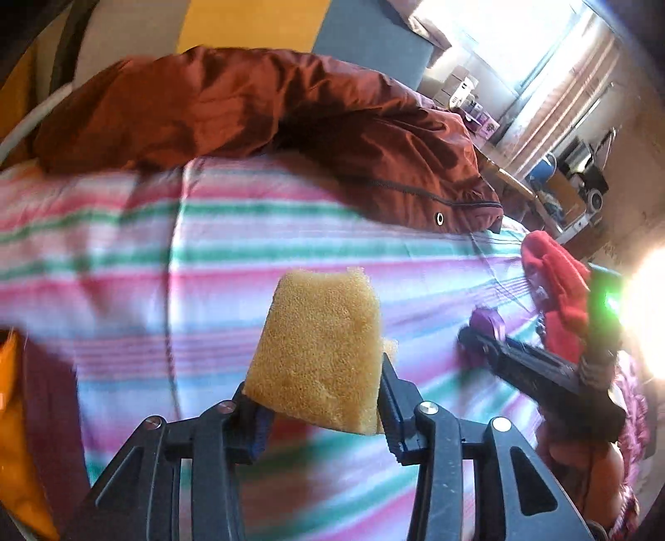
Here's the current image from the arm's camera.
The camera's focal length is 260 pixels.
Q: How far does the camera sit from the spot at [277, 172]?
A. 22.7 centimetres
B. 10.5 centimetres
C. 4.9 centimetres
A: A.
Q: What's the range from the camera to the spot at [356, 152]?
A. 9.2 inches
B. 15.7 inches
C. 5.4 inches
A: A.
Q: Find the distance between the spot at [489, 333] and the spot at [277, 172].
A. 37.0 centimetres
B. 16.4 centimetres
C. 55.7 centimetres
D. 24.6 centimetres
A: D.
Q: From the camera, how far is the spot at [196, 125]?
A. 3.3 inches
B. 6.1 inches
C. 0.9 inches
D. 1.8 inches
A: B.
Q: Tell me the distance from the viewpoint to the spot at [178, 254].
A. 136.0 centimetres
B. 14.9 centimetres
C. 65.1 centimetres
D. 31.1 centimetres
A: B.
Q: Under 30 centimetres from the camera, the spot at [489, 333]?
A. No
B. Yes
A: B.
